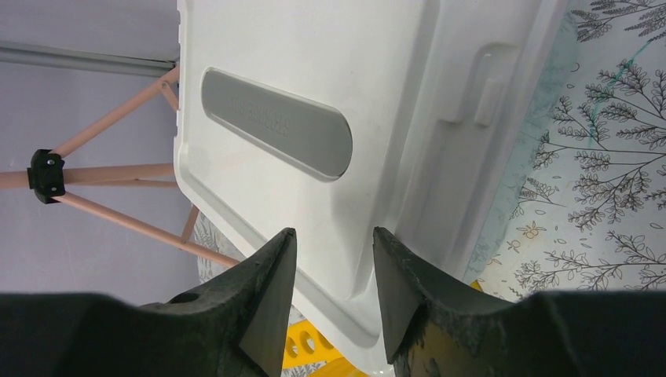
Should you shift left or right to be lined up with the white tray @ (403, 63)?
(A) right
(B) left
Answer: (A) right
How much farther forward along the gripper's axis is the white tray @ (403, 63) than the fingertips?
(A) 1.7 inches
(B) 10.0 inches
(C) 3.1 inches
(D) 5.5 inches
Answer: (A) 1.7 inches
